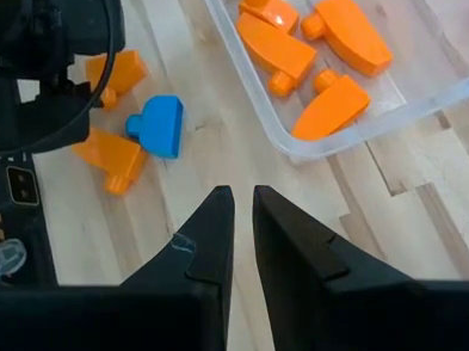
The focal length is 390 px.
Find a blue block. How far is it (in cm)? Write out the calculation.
Pixel: (152, 128)
Edge pixels: (151, 154), (156, 97)
Span in the image = √((156 - 151)² + (154 - 97)²) = 57 px
Physical span ≈ 6.3 cm
Depth = focal length × physical span / span in the image = 390 × 6.3 / 57 = 43.1 cm
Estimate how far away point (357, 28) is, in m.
0.406
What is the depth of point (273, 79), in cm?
40.9
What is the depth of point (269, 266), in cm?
8.7
